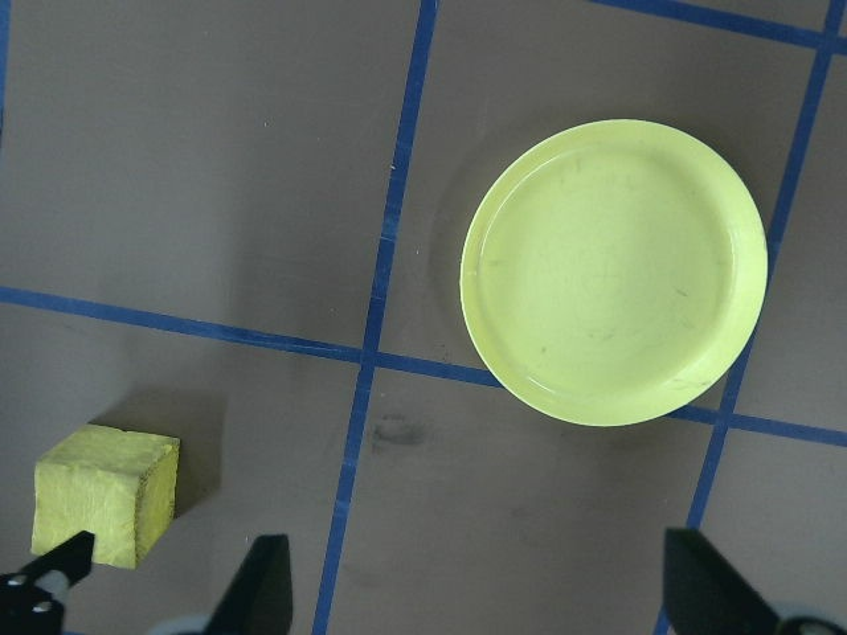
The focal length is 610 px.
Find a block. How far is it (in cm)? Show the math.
Location: (107, 482)
Edges: (36, 484), (173, 506)
Size in pixels = √((173 − 36)² + (506 − 484)²) = 139 px
Actual size ≈ 8.3 cm
Distance = focal length × actual size / size in pixels = 610 × 8.3 / 139 = 36.4 cm
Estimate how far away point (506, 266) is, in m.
0.38
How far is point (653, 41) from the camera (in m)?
0.36
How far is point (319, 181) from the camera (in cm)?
37.1
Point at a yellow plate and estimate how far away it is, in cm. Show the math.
Location: (616, 257)
Edges: (503, 383), (725, 162)
Size in pixels = √((725 − 503)² + (383 − 162)²) = 313 px
Actual size ≈ 18.5 cm
Distance = focal length × actual size / size in pixels = 610 × 18.5 / 313 = 36.1 cm
